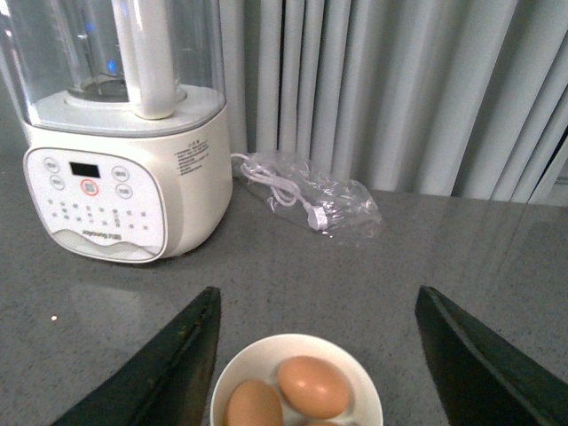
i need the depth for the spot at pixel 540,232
Approx. 548 mm
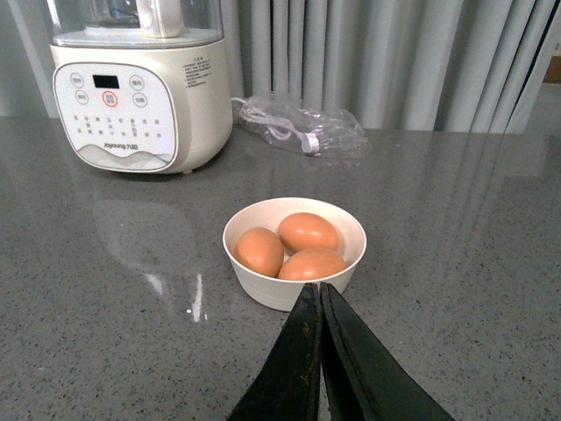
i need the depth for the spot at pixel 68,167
Approx. 516 mm
